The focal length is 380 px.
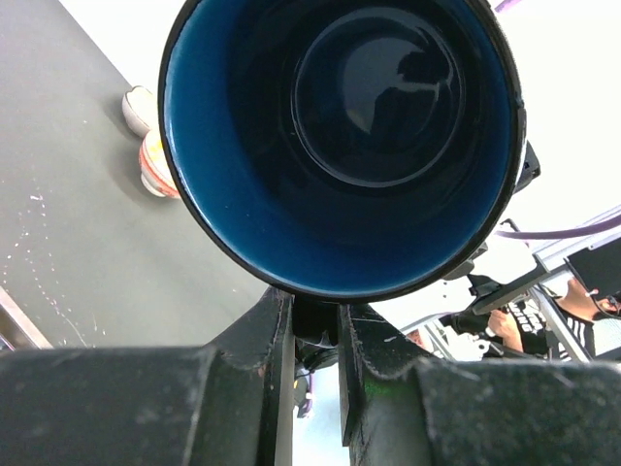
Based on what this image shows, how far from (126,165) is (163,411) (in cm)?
59.6

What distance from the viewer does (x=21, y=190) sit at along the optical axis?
39.7cm

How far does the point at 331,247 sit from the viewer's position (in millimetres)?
132

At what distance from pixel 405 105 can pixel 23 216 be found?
0.41 meters

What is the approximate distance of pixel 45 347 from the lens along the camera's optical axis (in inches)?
13.53

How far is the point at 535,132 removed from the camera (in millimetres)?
678

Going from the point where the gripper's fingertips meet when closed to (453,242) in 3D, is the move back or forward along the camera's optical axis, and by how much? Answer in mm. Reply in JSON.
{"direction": "back", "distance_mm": 48}

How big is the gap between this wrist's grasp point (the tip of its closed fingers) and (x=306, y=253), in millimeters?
26

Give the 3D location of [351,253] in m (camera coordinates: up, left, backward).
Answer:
(-0.007, -0.012, -0.126)

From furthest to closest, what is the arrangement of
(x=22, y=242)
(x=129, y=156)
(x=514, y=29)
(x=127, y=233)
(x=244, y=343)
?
(x=514, y=29) → (x=129, y=156) → (x=127, y=233) → (x=22, y=242) → (x=244, y=343)

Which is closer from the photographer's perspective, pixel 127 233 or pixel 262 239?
pixel 262 239

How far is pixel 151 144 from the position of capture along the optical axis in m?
0.54

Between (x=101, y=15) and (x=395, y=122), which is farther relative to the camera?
(x=101, y=15)

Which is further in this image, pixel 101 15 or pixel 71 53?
pixel 101 15

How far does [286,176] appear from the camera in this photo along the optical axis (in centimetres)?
14.9

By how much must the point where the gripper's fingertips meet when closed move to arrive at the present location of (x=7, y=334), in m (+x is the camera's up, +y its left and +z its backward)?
(-0.066, 0.263, -0.169)

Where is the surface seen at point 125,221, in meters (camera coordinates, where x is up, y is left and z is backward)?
(0.016, 0.249, -0.494)

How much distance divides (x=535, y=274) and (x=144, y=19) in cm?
76.0

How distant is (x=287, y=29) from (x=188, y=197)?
0.07m

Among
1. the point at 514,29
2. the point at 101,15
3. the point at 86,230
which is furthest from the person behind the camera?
the point at 101,15

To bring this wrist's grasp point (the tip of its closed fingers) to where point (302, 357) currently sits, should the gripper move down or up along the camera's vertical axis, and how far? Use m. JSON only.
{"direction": "down", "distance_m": 0.143}

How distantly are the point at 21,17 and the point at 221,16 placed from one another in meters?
0.64

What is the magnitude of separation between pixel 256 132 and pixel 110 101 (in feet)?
1.89

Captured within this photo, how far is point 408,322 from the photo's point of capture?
0.52 meters

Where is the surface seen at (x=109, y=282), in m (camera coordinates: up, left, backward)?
(-0.056, 0.233, -0.426)

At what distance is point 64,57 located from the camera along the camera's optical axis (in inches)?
22.24

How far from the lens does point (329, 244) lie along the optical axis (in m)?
0.13
